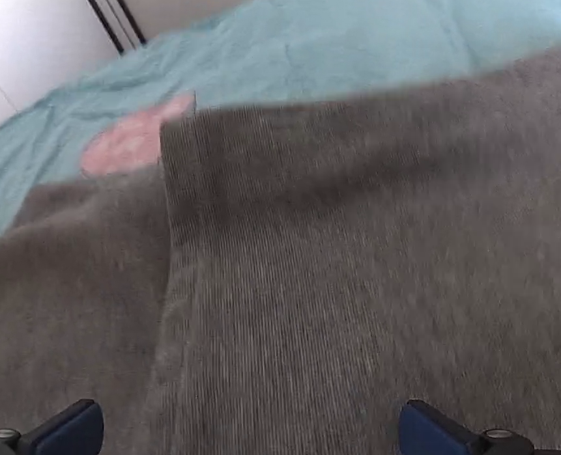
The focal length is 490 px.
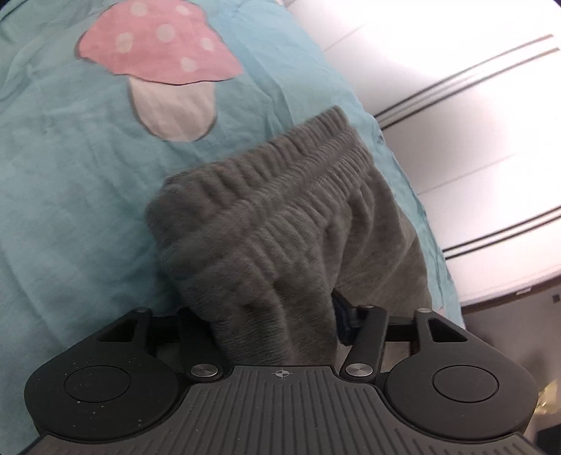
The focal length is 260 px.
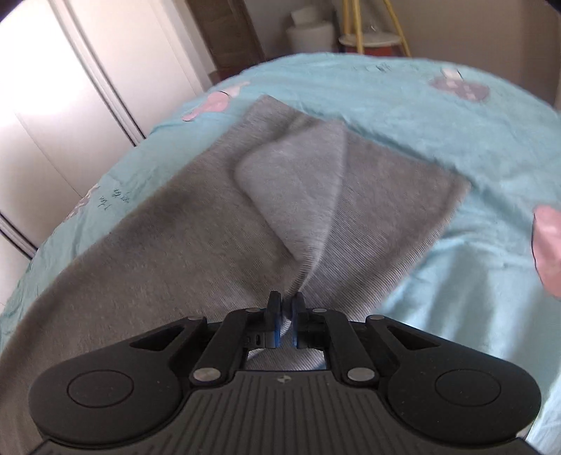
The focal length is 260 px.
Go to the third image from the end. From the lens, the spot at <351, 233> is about 20.2 cm away.
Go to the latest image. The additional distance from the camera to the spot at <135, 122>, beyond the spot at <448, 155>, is 83.2 cm.
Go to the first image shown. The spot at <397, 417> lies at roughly 15.4 cm from the camera.
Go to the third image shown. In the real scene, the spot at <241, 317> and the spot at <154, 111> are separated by 133.6 cm, point to point.
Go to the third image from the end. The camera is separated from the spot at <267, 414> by 16.4 cm.
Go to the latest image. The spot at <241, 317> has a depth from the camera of 9.1 cm.
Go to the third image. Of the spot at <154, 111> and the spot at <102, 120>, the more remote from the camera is the spot at <154, 111>.
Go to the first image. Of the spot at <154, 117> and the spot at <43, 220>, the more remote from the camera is the spot at <154, 117>.
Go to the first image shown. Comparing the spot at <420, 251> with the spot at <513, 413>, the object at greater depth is the spot at <420, 251>.
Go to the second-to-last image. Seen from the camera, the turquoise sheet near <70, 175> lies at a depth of 9.0 cm.
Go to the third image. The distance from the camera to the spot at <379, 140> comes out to 24.4 cm.
